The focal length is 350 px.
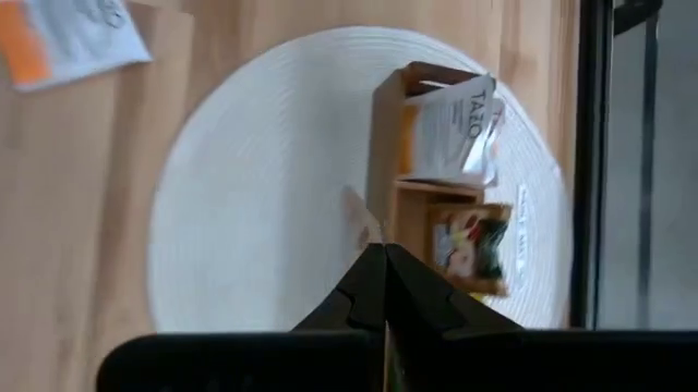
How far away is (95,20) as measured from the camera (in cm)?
23.7

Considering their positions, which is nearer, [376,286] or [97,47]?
[376,286]

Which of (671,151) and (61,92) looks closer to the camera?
(61,92)

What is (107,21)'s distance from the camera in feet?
0.79

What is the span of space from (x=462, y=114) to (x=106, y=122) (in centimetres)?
23.9

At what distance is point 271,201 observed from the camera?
0.27m

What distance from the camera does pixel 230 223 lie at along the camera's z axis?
0.857 feet

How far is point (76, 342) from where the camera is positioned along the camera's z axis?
0.766ft

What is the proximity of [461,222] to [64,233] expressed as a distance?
0.892ft

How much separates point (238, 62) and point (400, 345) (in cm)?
24.8

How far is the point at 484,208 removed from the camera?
24.8 centimetres

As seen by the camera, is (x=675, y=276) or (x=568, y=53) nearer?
(x=568, y=53)

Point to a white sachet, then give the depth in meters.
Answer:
(453, 123), 0.230 meters

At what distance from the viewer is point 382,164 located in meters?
0.27

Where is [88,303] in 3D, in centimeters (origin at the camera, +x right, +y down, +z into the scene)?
(-17.7, 7.0, 23.6)

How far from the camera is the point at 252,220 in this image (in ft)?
0.87

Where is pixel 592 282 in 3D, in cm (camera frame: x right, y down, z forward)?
(22.8, 8.1, 33.9)

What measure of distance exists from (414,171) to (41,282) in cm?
25.7
